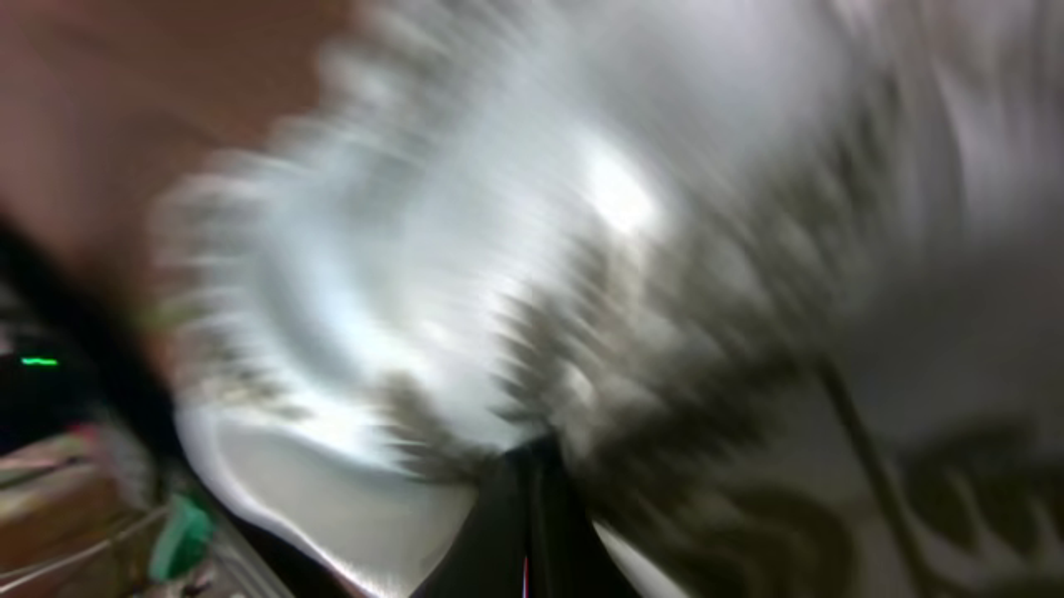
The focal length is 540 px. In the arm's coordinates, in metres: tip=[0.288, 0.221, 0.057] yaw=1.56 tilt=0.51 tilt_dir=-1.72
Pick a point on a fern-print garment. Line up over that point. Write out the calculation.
Fern-print garment: pixel (581, 216)
Spot straight below the gripper: (644, 348)
Offset right in the picture ≈ -0.020 m
Offset up in the picture ≈ 0.035 m
Picture right, in the arm's axes = (cos(yaw), sin(yaw)) = (cos(1.56), sin(1.56)) = (0.011, 1.000)
Picture up, in the arm's axes = (-sin(yaw), cos(yaw)) = (-1.000, 0.011)
Move = offset right × picture right + offset up × picture up = -0.020 × (0.011, 1.000) + 0.035 × (-1.000, 0.011) = (-0.035, -0.020) m
New position = tip + move = (0.288, 0.221) + (-0.035, -0.020) = (0.253, 0.201) m
Distance to move = √((-0.035)² + (-0.020)²) = 0.040 m
Lined up already (within 0.02 m)? 0.040 ≥ 0.02, so no
